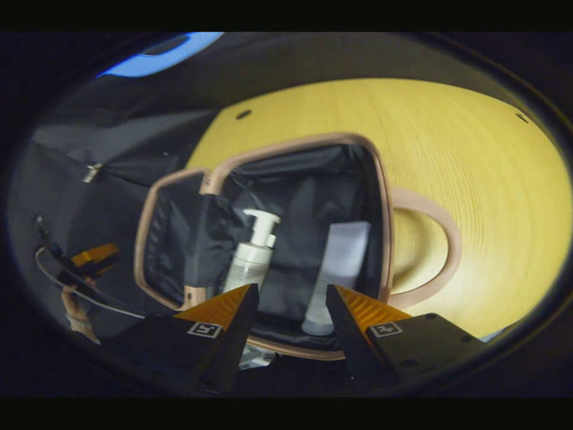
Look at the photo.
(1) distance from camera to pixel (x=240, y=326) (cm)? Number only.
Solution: 9.1
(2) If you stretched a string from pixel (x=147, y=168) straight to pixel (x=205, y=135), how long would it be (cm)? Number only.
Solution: 36.2
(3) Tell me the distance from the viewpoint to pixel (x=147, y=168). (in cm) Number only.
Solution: 57.2
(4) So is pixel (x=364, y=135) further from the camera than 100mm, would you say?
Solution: yes
